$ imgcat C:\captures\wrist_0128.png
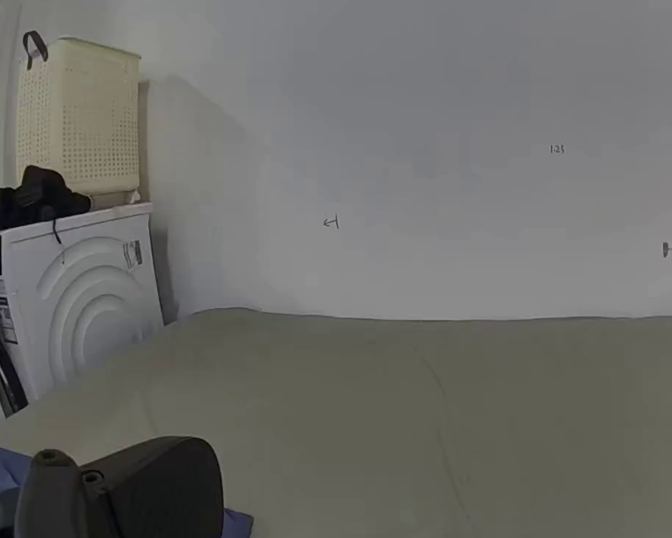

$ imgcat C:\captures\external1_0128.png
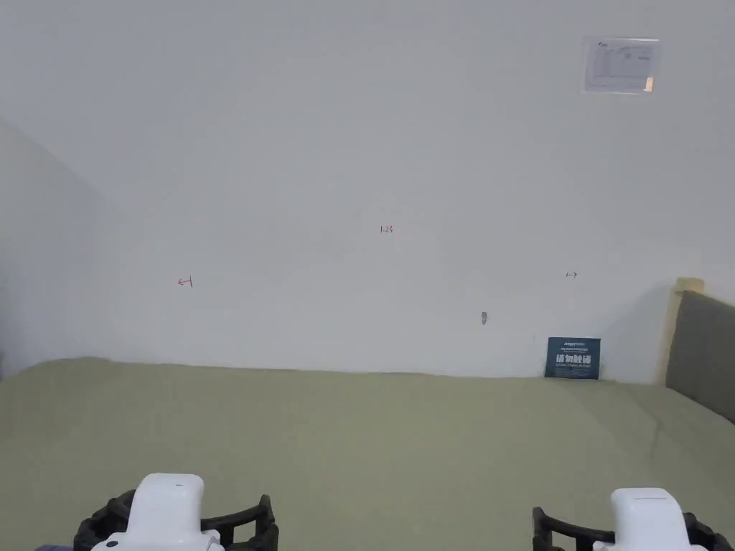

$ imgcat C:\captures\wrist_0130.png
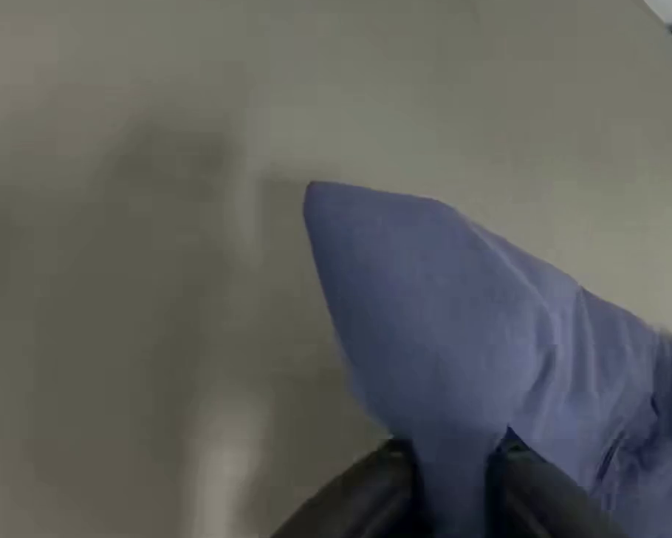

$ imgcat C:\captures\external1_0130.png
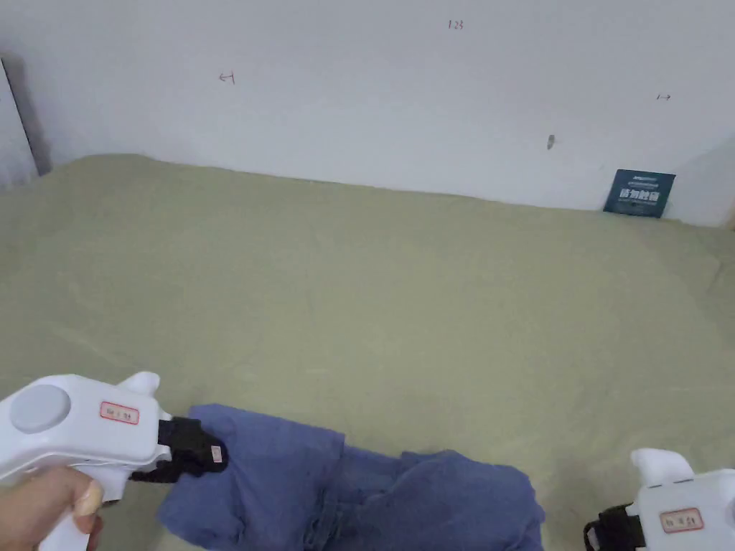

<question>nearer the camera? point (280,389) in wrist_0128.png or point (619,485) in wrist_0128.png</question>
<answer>Point (619,485) in wrist_0128.png.</answer>
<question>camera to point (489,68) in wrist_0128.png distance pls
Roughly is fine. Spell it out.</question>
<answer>Ninety-eight centimetres.</answer>
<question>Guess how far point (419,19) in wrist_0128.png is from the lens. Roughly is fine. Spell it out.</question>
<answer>One hundred one centimetres.</answer>
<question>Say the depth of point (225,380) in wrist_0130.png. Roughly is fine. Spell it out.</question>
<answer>Sixteen centimetres.</answer>
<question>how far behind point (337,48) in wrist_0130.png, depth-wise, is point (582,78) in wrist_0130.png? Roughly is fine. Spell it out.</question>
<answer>Twelve centimetres.</answer>
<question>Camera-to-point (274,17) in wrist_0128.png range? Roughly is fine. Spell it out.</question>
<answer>One hundred fifteen centimetres.</answer>
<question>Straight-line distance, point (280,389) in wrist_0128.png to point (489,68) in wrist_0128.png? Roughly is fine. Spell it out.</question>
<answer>Ninety-four centimetres.</answer>
